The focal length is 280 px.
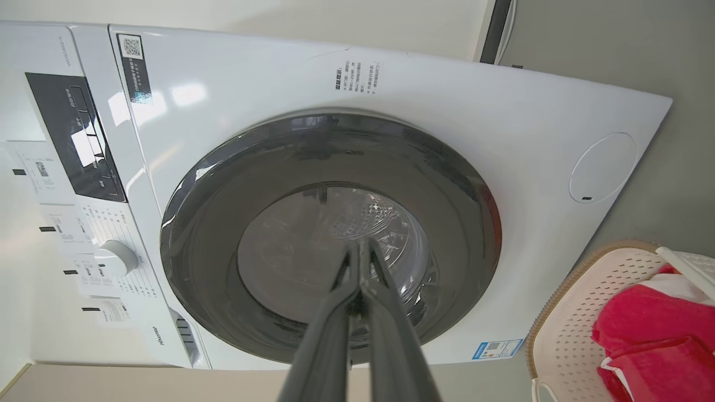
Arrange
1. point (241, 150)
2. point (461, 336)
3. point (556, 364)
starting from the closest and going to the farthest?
point (241, 150) → point (556, 364) → point (461, 336)

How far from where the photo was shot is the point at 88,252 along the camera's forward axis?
1.254 feet

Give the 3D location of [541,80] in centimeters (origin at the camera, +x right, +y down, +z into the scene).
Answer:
(20.5, -13.7, 29.7)

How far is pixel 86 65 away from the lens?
0.843 ft

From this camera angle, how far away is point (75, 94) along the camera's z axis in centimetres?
27.1

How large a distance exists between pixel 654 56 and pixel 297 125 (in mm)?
536

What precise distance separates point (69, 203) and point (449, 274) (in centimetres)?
52.6

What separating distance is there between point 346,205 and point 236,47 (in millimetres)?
232

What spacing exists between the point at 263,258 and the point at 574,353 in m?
0.477

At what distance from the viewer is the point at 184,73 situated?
267 mm

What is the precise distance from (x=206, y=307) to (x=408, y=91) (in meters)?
0.407

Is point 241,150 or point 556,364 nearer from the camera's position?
point 241,150

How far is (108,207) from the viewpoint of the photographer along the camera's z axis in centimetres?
34.1

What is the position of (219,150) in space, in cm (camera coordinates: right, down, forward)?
(-13.7, -5.2, 26.7)

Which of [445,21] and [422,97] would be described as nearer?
[422,97]

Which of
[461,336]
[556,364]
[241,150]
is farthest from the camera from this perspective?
[461,336]

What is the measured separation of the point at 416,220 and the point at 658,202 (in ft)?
1.137

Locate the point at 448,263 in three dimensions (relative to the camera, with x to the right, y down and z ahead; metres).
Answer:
(0.127, 0.085, 0.381)

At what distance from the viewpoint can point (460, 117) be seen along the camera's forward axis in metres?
0.310

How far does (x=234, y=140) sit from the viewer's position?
26.3 cm

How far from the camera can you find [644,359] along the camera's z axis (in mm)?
298

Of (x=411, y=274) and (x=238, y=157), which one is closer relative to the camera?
(x=238, y=157)

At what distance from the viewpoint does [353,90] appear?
11.26 inches
